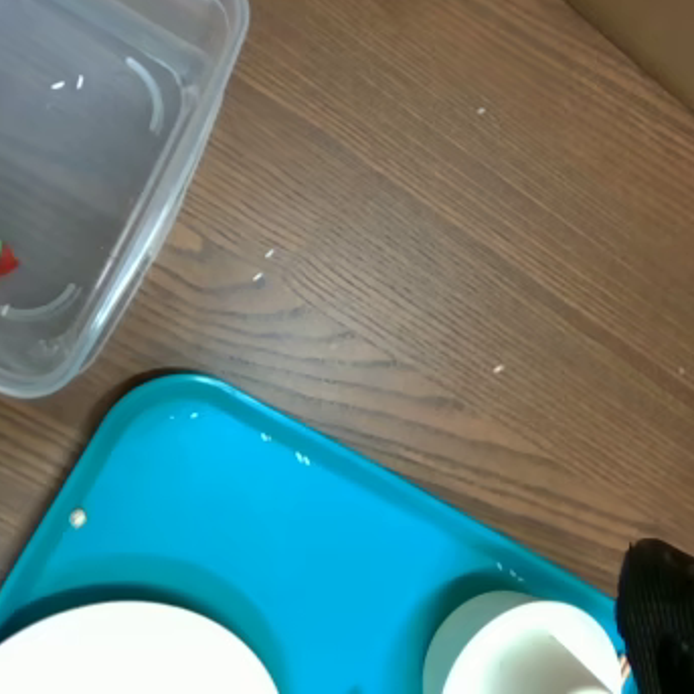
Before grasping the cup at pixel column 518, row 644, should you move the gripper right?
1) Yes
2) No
1) Yes
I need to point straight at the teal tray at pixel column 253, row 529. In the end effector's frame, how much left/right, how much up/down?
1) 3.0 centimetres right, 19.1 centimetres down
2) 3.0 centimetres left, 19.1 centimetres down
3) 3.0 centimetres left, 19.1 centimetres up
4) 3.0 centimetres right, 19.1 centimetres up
2) 3.0 centimetres left, 19.1 centimetres down
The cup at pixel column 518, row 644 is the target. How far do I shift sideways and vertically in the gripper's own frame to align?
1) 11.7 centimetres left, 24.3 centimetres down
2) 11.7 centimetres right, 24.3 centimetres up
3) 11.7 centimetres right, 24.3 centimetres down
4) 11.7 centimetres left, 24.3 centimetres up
3) 11.7 centimetres right, 24.3 centimetres down
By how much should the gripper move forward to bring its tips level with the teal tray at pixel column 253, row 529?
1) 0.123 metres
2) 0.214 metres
2) 0.214 metres
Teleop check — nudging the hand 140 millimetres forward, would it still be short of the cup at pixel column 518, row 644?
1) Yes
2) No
1) Yes
